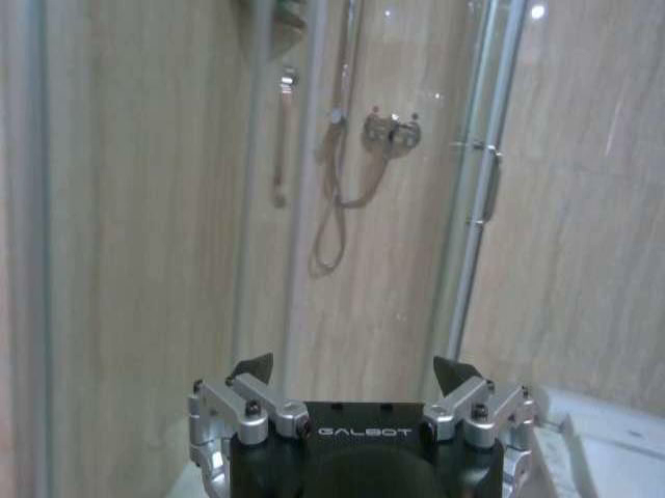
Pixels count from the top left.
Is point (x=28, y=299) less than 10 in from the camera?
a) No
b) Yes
a) No
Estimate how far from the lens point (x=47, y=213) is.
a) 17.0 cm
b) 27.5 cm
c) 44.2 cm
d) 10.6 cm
c) 44.2 cm
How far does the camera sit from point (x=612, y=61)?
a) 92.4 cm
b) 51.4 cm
a) 92.4 cm
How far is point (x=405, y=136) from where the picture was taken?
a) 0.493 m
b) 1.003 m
b) 1.003 m
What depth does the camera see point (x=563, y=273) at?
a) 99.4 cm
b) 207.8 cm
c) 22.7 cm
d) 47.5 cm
a) 99.4 cm
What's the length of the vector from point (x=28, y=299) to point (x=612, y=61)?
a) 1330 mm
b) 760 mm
a) 1330 mm
